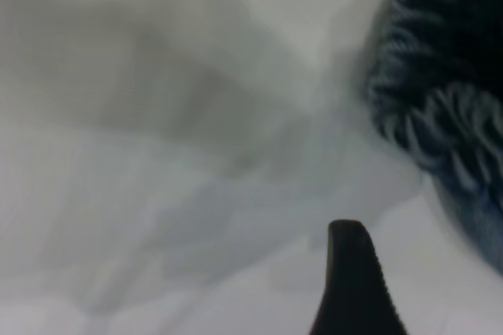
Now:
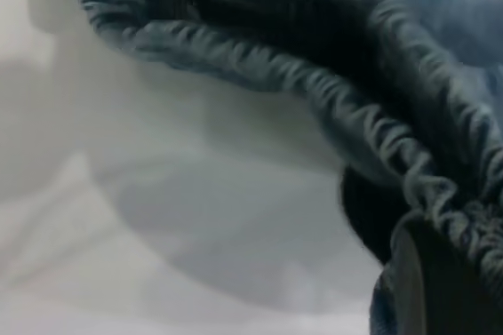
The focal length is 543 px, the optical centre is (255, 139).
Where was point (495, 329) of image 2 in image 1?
on the gripper
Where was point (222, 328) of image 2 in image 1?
out of view
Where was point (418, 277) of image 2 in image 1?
on the gripper
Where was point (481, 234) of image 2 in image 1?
on the gripper
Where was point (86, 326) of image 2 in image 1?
out of view
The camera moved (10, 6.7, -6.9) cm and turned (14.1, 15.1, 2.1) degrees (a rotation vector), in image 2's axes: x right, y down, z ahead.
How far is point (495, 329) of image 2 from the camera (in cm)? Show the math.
Match in image 1: it moves with the camera, so can't triangulate
Depth by eye ≈ 8.5 cm
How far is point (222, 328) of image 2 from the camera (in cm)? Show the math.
Match in image 1: out of view, so can't triangulate
Depth by eye ≈ 34.5 cm
